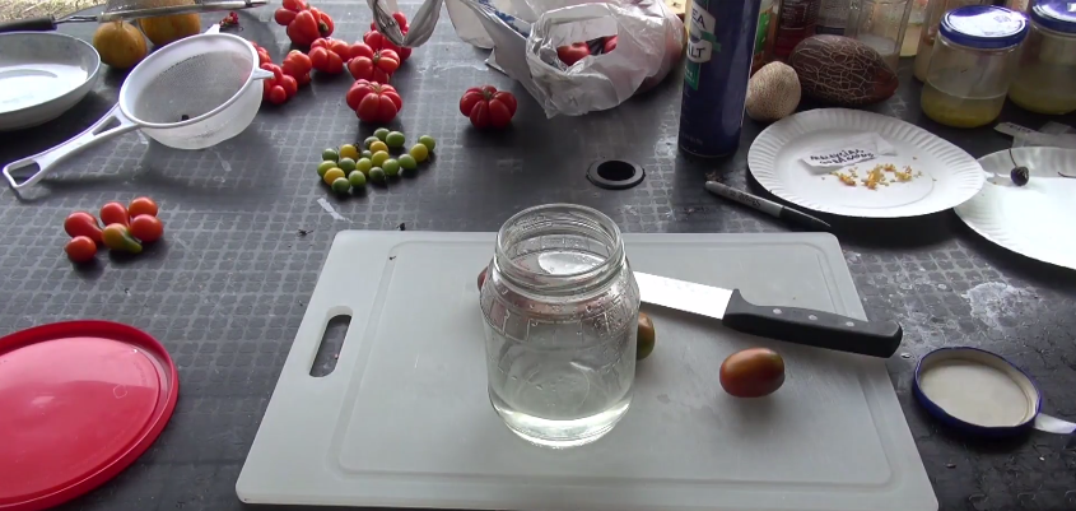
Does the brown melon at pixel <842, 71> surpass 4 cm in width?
Yes
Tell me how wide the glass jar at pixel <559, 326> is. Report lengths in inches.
Approximately 3.2 in
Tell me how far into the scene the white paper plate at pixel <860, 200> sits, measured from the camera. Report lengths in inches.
Approximately 31.0 in
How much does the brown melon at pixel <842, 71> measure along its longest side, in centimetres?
Approximately 8.9 cm
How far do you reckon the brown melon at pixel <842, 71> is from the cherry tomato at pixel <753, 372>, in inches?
Approximately 14.1 in
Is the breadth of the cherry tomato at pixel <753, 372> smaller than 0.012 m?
No
